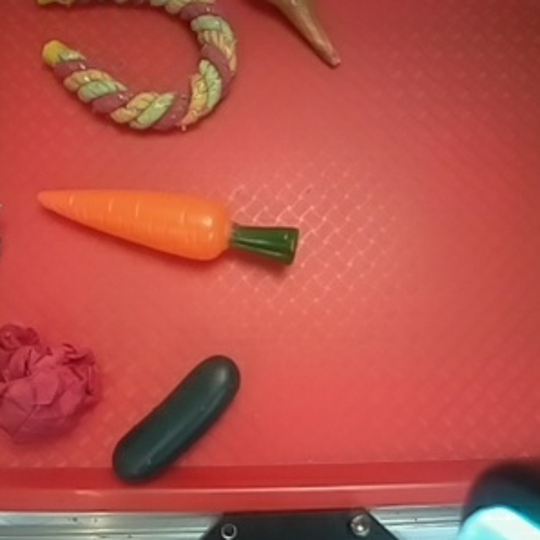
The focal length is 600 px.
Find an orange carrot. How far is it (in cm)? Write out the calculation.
Position in the image: (167, 223)
Endpoints: (38, 197), (296, 249)
Size in pixels = √((296 − 38)² + (249 − 197)²) = 263 px
Physical size ≈ 12.7 cm
Distance from the camera = focal length × physical size ÷ size in pixels = 600 × 12.7 ÷ 263 = 29.0 cm
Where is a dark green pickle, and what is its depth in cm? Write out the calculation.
Position in the image: (178, 417)
Endpoints: (120, 479), (237, 365)
Size in pixels = √((237 − 120)² + (479 − 365)²) = 163 px
Physical size ≈ 7.2 cm
Distance from the camera = focal length × physical size ÷ size in pixels = 600 × 7.2 ÷ 163 = 26.5 cm
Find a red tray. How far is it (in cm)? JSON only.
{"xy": [473, 231], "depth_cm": 29.4}
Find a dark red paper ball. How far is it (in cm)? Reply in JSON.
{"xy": [42, 385], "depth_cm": 25.0}
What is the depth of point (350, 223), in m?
0.294
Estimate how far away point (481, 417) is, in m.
0.284
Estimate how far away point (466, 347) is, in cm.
28.8
